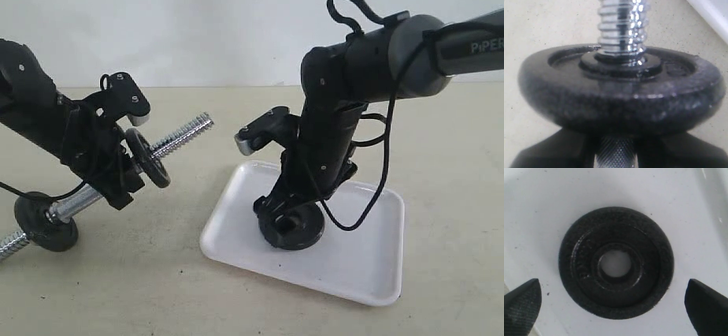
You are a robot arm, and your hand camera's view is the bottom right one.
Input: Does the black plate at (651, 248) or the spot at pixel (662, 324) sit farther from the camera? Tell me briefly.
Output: That's the spot at pixel (662, 324).
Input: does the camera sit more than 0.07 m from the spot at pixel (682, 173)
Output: Yes.
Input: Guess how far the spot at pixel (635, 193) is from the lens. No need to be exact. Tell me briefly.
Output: 0.14 m.
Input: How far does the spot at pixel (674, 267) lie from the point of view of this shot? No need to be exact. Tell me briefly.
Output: Estimated at 0.16 m.
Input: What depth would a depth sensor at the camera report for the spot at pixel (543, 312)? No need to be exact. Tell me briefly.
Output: The camera is 0.16 m from the spot at pixel (543, 312).
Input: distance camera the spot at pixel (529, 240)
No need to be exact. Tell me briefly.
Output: 0.15 m from the camera.
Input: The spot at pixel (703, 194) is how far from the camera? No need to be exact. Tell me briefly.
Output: The camera is 0.14 m from the spot at pixel (703, 194).
